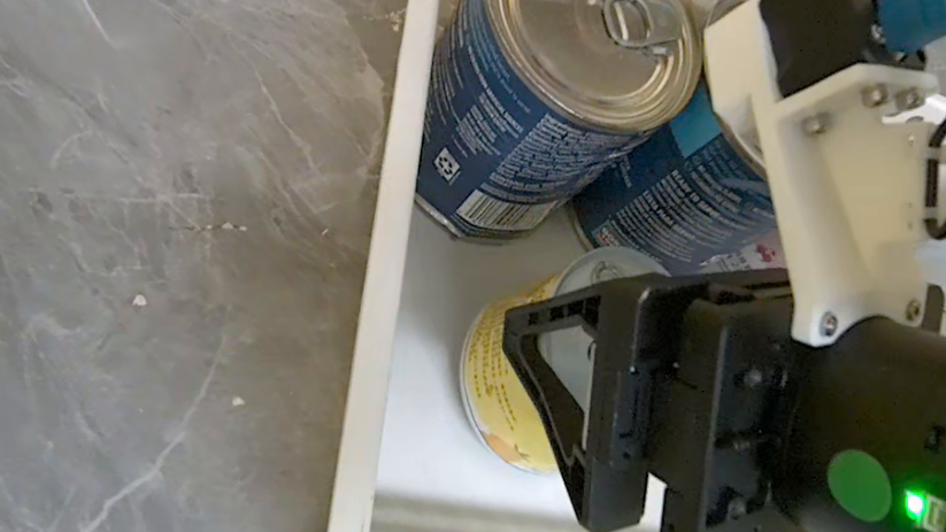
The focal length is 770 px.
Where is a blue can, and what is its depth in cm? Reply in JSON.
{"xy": [568, 54], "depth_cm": 25.9}
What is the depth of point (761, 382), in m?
0.193
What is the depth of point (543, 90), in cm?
25.0
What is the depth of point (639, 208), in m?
0.325
